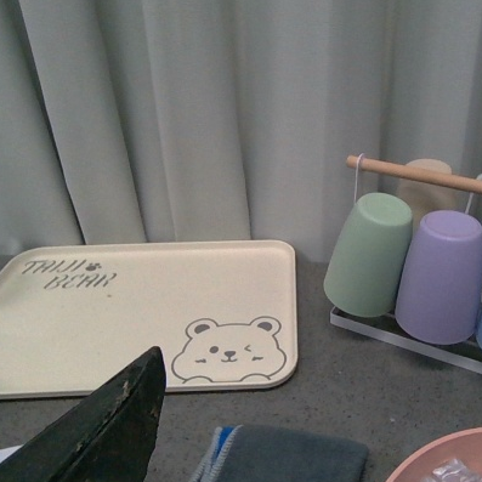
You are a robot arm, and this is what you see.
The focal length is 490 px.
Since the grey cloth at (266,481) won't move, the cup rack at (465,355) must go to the left in the image to meet it.
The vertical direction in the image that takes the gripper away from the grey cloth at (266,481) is up.
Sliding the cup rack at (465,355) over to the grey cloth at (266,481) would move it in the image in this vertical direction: down.
